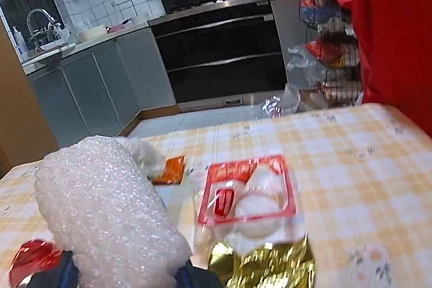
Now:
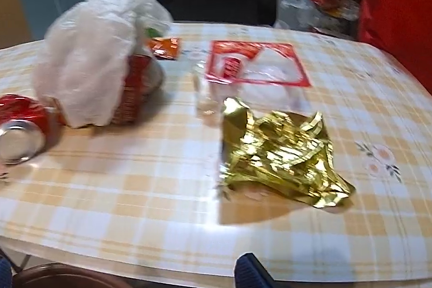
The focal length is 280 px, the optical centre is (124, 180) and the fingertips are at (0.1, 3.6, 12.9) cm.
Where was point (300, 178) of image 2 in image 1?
out of view
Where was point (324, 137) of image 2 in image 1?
[309, 260]
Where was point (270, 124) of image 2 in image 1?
[255, 261]
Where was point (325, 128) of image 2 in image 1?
[311, 248]
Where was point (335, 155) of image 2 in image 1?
[319, 276]
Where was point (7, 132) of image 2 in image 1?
[32, 276]
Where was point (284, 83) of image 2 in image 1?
[269, 215]
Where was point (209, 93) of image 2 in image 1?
[206, 229]
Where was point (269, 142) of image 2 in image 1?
[253, 280]
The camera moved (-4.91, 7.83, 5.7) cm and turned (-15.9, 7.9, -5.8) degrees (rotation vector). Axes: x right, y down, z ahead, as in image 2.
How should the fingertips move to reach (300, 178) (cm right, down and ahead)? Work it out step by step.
In image 1: out of view, so can't triangulate
Depth ~ 21.6 cm
Right of the camera ~ 15.9 cm
Down from the camera ~ -0.1 cm
From the fingertips = (right, down, depth) - fingertips = (15.9, -0.1, 21.6) - (0.1, 3.6, 12.9) = (15.8, -3.7, 8.7) cm
Is that point where the fingertips would close? no
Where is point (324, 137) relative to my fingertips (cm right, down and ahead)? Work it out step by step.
In image 1: (309, 260)
Lens distortion: too large to triangulate
Depth ~ 23.5 cm
Right of the camera ~ 20.9 cm
Down from the camera ~ -4.4 cm
From the fingertips = (right, down, depth) - fingertips = (20.9, -4.4, 23.5) - (0.1, 3.6, 12.9) = (20.8, -8.0, 10.6) cm
Is that point where the fingertips would close? no
